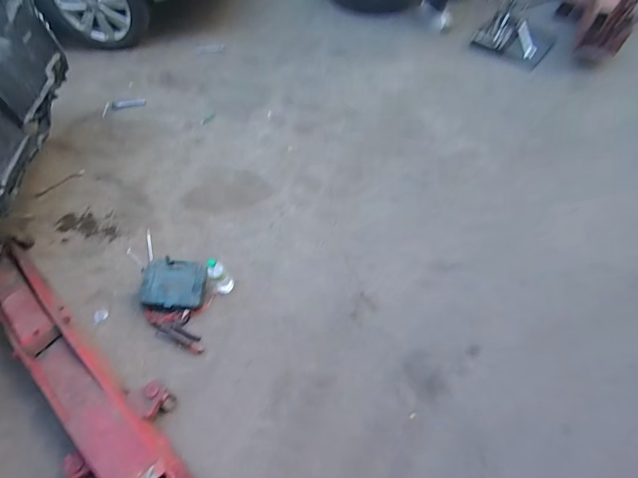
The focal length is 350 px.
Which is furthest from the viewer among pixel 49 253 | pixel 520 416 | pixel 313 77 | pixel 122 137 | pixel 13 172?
pixel 313 77

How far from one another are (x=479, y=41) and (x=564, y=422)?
6.167 feet

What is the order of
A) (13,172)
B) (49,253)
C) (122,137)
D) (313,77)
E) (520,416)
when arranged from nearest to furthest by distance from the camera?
(520,416) < (13,172) < (49,253) < (122,137) < (313,77)

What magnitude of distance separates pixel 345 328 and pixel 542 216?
92.2 cm

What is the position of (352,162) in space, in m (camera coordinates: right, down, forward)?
(0.155, -0.359, 1.676)

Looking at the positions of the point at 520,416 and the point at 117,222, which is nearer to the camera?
the point at 520,416

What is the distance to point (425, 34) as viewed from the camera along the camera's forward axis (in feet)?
6.665

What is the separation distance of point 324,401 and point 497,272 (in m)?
0.807

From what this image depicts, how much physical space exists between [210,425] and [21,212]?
4.038 ft

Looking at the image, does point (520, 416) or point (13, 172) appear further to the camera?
point (13, 172)

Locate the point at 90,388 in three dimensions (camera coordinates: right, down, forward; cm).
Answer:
(-68.0, 44.8, 103.3)

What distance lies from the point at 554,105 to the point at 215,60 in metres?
1.794

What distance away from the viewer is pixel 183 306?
1.275 m

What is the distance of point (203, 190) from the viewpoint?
1.576 metres

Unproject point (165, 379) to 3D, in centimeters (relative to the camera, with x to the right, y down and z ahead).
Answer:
(-52.4, 48.2, 118.8)

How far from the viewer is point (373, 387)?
117.6cm

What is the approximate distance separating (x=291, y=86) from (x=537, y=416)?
1811 millimetres

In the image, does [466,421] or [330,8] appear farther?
[330,8]

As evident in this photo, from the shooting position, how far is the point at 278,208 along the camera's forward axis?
5.029 ft

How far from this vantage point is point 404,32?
2.053m

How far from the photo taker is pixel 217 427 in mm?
1115

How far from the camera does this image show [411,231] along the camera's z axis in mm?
1472

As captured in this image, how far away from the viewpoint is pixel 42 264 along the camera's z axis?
140.0 cm
